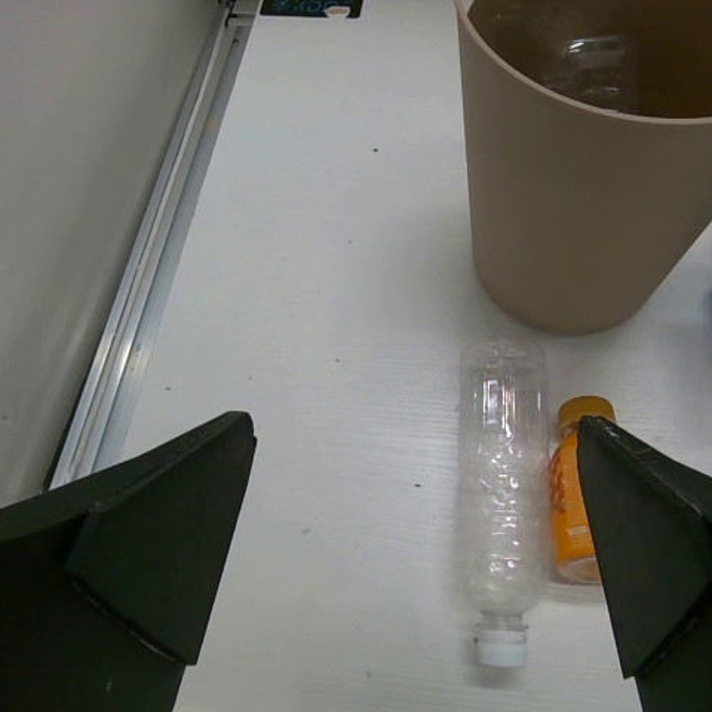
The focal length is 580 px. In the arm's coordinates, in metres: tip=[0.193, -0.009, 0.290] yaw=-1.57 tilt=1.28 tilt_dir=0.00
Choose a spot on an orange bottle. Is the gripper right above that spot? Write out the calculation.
Orange bottle: pixel (577, 564)
Going straight down, the gripper lands at: (428, 540)
Offset right in the image ~ 0.093 m
Offset up in the image ~ -0.019 m
Image right, in the arm's axes = (cos(yaw), sin(yaw)) = (cos(-1.57), sin(-1.57)) = (0.001, -1.000)
Image up, in the arm's axes = (-sin(yaw), cos(yaw)) = (1.000, 0.001)
Move = offset right * image right + offset up * image up = 0.093 * (0.001, -1.000) + (-0.019) * (1.000, 0.001) = (-0.019, -0.093) m
Goal = tip + move = (0.193, -0.009) + (-0.019, -0.093) = (0.174, -0.102) m
Distance to move = sqrt((-0.019)**2 + (-0.093)**2) = 0.095 m
Lined up (within 0.02 m)? 0.095 >= 0.02, so no
